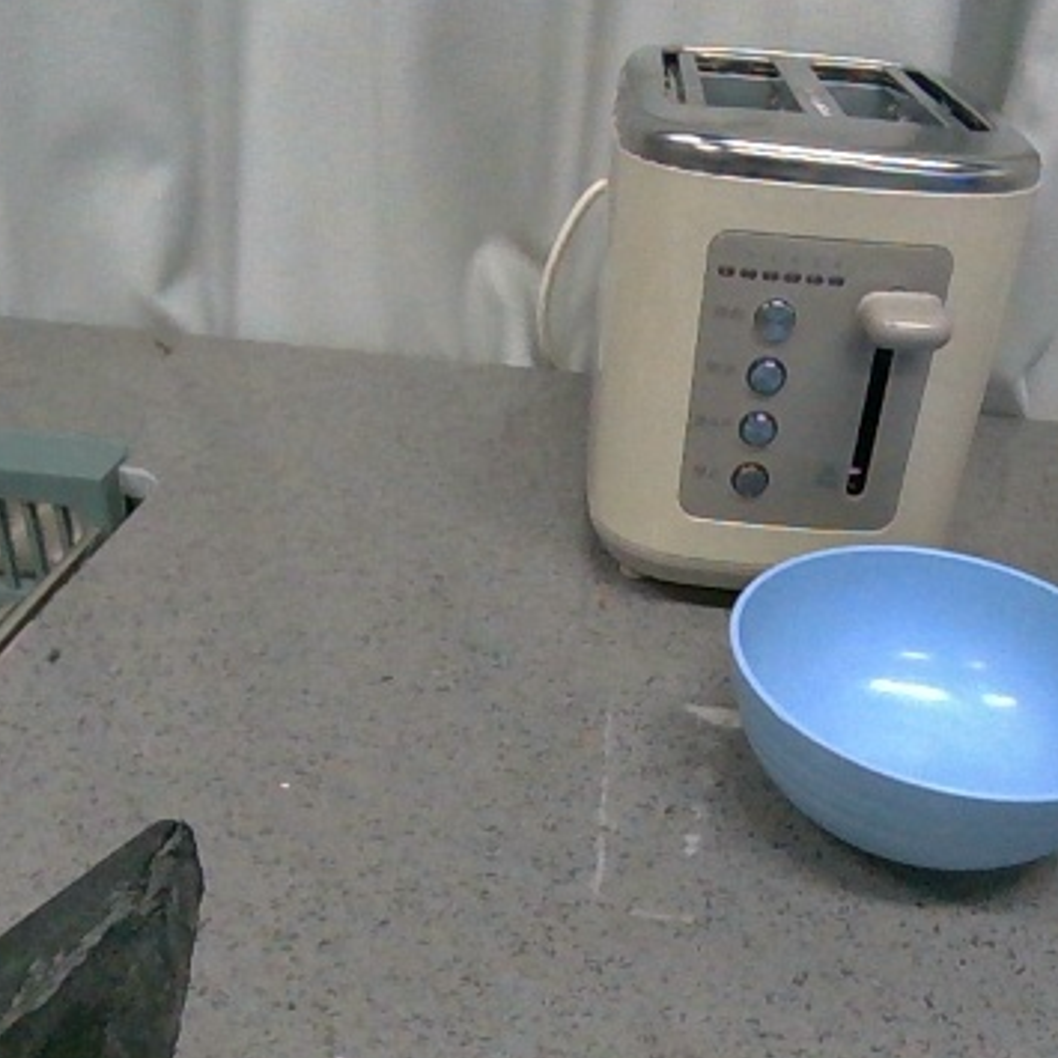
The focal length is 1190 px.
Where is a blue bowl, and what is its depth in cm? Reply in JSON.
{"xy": [952, 716], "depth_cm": 42.7}
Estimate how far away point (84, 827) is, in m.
0.372
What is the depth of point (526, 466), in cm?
61.2
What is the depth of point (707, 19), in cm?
60.9
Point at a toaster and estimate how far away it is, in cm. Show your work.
Position in the image: (821, 213)
Opposite edges: (602, 307), (997, 338)
Apparent size = √((997 − 602)² + (338 − 307)²) = 396 px
Physical size ≈ 14.6 cm
Depth = focal length × physical size / apparent size = 1190 × 14.6 / 396 = 43.9 cm
